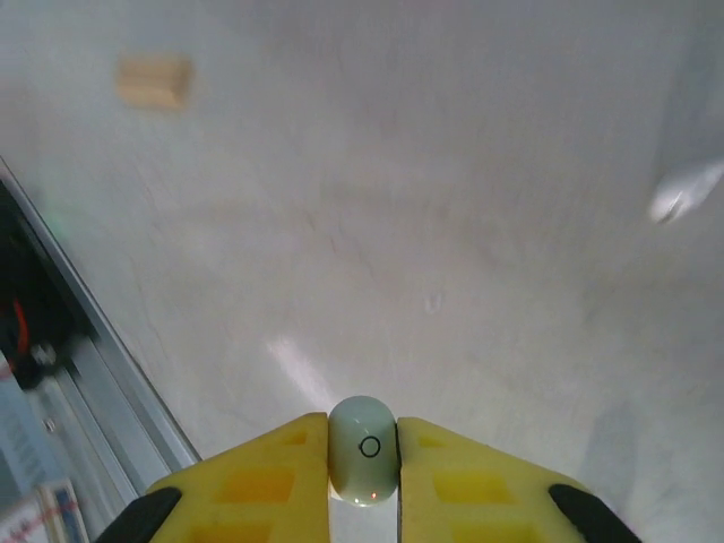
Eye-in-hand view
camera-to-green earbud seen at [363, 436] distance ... 0.086 m.
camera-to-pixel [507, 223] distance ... 0.224 m.
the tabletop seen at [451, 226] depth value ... 0.234 m.
